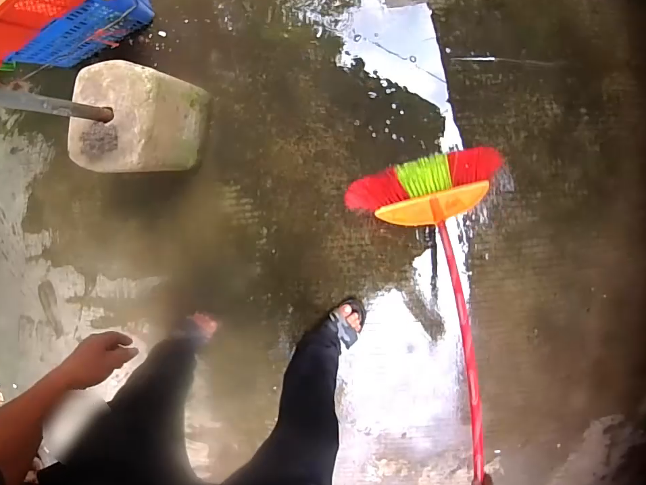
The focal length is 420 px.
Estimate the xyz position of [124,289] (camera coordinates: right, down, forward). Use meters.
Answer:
(-0.627, 0.152, 1.209)

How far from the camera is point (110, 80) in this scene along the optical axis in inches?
30.55

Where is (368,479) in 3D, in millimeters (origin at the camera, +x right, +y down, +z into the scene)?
(193, 753, 1188)

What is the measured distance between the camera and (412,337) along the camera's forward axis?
1.23 metres

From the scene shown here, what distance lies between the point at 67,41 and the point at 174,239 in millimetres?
691

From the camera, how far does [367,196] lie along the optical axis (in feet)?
3.47

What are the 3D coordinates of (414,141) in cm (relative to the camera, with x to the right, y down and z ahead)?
(24.7, -25.6, 104.2)

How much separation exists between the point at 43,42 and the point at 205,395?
1.19m

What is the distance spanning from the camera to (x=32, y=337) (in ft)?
4.26

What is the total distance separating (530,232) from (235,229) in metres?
0.83

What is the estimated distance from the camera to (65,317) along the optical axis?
124.9cm

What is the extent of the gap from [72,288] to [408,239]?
1103 millimetres

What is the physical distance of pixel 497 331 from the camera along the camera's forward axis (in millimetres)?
1068

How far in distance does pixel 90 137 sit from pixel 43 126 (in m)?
0.64

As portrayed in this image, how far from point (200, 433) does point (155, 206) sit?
765 mm

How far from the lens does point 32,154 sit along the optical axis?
1.17m

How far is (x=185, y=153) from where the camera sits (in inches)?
38.48

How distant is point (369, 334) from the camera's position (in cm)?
121.0
